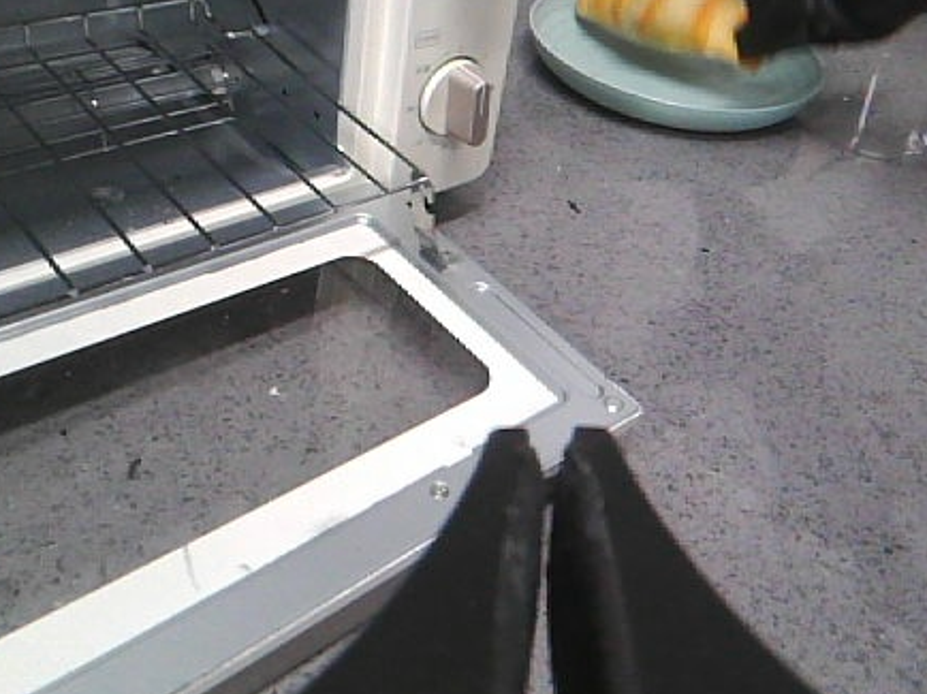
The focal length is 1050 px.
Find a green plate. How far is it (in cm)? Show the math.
Position in the image: (669, 88)
Endpoints: (532, 30), (799, 106)
Size in pixels = √((799 - 532)² + (106 - 30)²) = 278 px
Real size ≈ 17.8 cm
Distance = focal length × real size / size in pixels = 1050 × 17.8 / 278 = 67.2 cm
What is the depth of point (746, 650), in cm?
7.3
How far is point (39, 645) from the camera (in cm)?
27.1
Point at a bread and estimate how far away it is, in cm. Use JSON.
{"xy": [684, 7], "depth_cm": 66.4}
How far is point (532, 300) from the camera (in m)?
0.476
